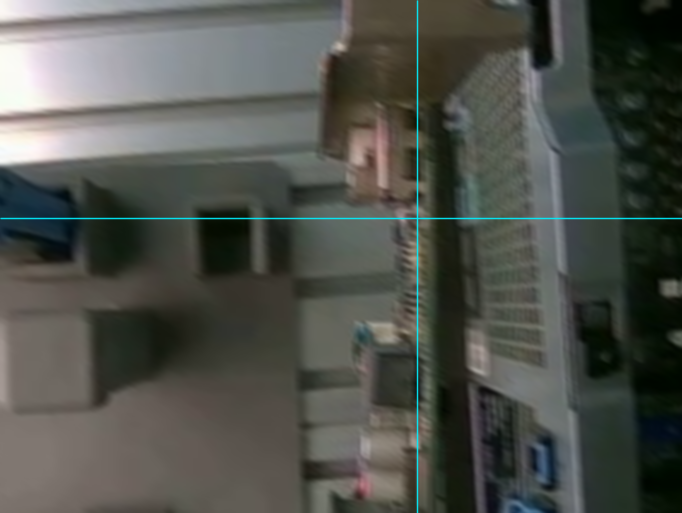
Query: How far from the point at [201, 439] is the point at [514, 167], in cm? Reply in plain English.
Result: approx 19.0 centimeters
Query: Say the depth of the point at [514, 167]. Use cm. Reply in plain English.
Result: The camera is 29.2 centimeters from the point at [514, 167].
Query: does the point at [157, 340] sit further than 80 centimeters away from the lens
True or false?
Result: False.
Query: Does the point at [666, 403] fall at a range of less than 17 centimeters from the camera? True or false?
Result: False.
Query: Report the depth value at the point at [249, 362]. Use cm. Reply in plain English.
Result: Estimated at 40.5 centimeters.
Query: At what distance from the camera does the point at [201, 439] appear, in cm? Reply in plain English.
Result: Somewhere near 40.3 centimeters.
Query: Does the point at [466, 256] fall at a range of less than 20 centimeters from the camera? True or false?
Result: False.
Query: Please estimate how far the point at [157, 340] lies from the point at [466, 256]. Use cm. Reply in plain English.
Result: They're about 13.5 centimeters apart.
